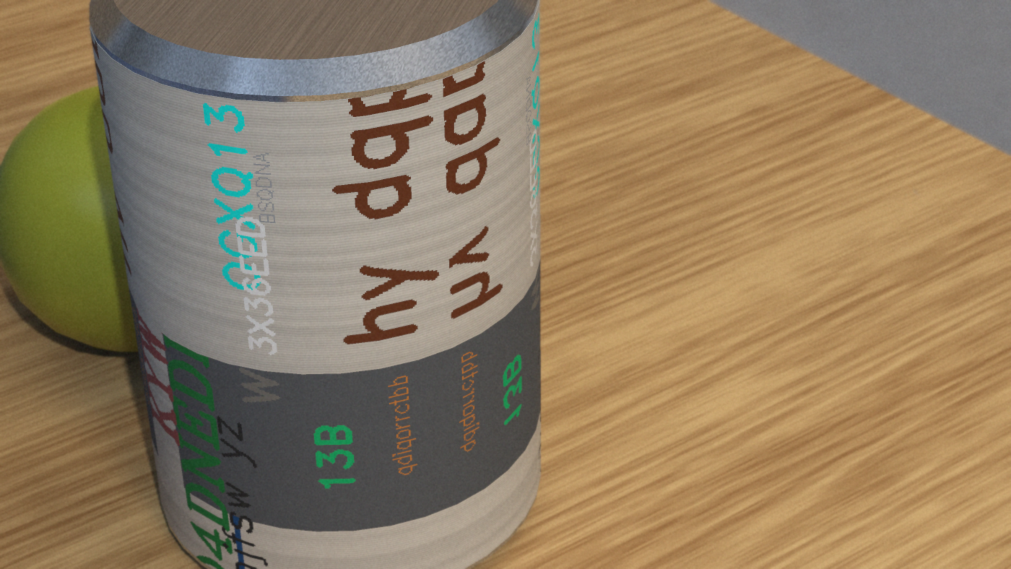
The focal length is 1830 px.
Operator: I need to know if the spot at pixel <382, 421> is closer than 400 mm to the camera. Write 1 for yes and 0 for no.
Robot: 1
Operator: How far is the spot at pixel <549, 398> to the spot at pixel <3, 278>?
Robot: about 135 mm
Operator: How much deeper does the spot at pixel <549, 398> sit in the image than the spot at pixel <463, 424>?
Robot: about 68 mm
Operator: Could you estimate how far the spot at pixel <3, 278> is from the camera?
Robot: about 427 mm
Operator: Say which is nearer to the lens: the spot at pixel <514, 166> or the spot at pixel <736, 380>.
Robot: the spot at pixel <514, 166>
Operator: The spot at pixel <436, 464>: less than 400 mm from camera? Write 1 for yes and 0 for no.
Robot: 1
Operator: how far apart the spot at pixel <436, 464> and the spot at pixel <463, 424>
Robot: about 9 mm
